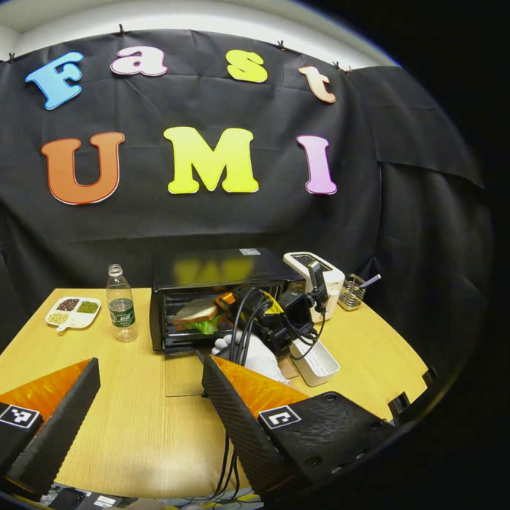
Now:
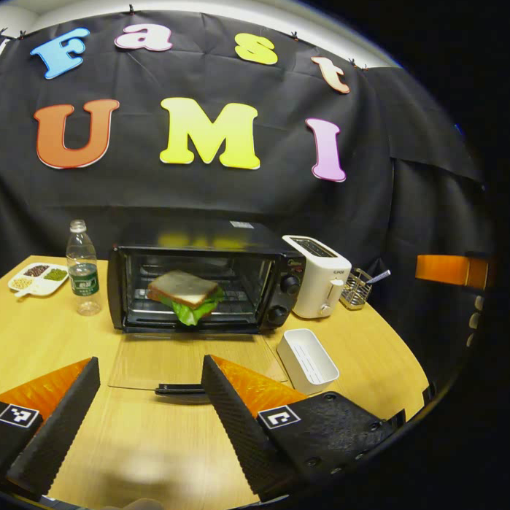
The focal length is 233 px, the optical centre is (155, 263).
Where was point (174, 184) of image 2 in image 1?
[183, 214]
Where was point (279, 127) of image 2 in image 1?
[273, 147]
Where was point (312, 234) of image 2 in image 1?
[309, 246]
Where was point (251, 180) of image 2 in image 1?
[251, 202]
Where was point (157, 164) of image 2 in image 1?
[165, 195]
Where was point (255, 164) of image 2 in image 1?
[254, 187]
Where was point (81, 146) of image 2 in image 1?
[92, 181]
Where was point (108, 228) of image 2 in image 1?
[126, 257]
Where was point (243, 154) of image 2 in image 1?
[243, 179]
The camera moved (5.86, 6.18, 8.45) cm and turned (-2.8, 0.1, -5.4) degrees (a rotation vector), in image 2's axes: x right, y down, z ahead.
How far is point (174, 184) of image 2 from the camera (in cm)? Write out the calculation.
Same point in image 1: (183, 214)
Lens distortion: too large to triangulate
Depth ≈ 73.9 cm
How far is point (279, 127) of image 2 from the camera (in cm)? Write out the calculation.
Same point in image 1: (273, 147)
Lens distortion: too large to triangulate
Depth ≈ 63.2 cm
